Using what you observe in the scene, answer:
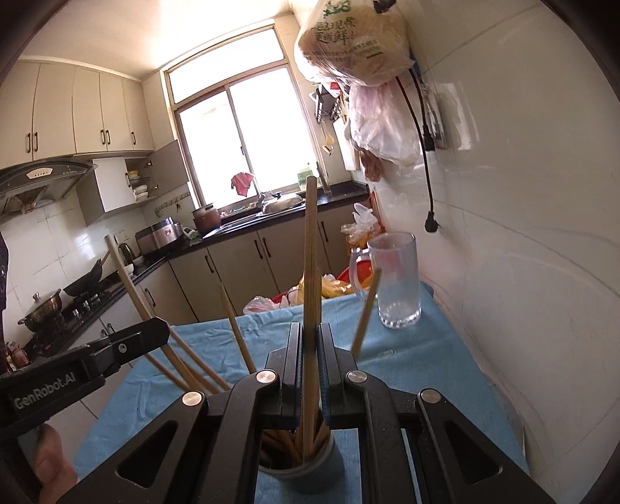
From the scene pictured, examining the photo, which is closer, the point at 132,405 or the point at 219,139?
the point at 132,405

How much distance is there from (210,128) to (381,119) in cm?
182.8

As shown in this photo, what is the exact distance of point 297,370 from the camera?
0.083 m

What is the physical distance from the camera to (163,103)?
1516 millimetres

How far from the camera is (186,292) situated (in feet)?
5.307

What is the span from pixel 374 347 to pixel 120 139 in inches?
83.09

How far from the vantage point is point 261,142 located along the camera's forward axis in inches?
69.70

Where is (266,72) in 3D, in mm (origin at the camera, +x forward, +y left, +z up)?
(1517, 343, 1693)

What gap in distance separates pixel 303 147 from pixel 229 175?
2.231 ft

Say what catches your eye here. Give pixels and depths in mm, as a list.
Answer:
- grey holder (302, 470): 135 mm

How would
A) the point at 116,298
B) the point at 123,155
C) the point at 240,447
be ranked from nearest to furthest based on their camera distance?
1. the point at 240,447
2. the point at 116,298
3. the point at 123,155

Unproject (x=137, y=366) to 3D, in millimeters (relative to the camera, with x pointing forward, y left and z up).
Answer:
(449, 421, -245)

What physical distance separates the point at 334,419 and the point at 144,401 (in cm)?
47.7

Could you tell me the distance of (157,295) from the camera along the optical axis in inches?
52.41

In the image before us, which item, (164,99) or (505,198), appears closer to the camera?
(505,198)

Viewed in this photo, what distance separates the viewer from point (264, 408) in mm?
67

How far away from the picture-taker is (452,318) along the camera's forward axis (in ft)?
1.858

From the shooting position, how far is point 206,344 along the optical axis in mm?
490
